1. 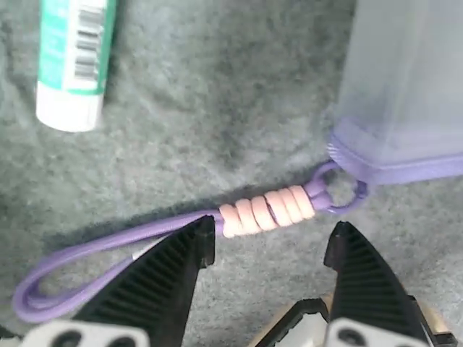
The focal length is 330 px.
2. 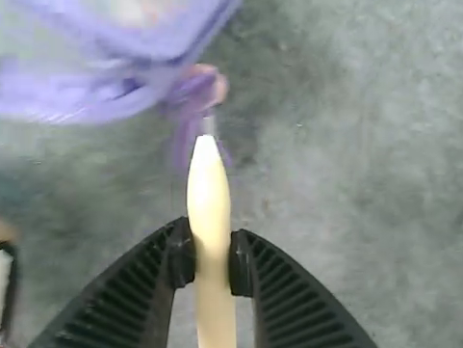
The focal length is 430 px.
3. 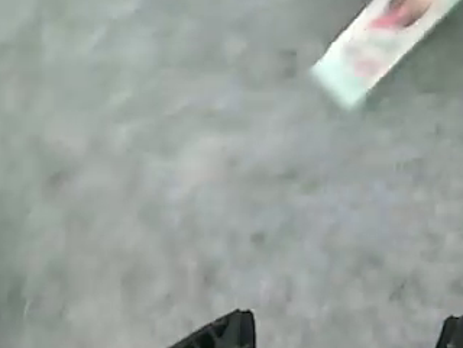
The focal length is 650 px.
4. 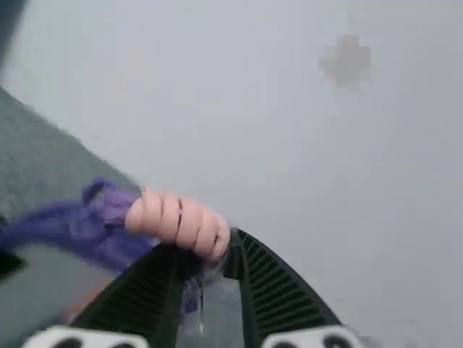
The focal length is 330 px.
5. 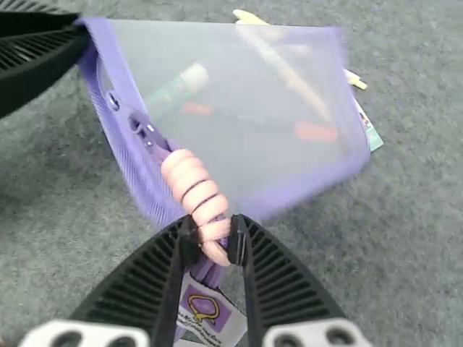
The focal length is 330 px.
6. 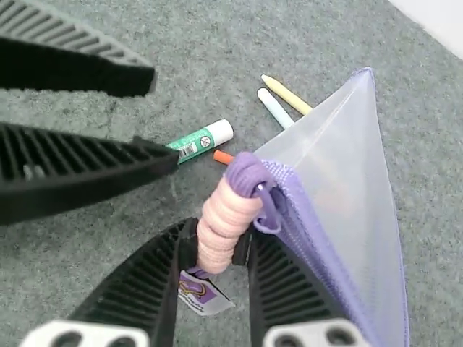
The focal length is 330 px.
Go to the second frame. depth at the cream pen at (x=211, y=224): 117mm
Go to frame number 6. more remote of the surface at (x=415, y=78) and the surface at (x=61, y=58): the surface at (x=415, y=78)
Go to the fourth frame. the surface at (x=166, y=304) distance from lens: 89mm
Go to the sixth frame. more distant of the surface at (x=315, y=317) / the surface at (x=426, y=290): the surface at (x=426, y=290)
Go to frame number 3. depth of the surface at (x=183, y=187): 210mm
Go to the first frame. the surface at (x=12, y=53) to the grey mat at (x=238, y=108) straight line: 81mm
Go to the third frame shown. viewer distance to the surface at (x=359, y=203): 196mm
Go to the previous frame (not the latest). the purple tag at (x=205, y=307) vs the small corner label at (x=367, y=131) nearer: the purple tag
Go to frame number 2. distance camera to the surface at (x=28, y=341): 291mm
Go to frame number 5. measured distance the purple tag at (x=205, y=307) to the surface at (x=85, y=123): 191mm
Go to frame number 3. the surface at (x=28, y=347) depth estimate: 227mm
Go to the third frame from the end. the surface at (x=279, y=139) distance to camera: 500mm
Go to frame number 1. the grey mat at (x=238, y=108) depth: 128mm
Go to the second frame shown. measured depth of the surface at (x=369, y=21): 287mm
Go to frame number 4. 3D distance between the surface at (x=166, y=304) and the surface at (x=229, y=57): 440mm
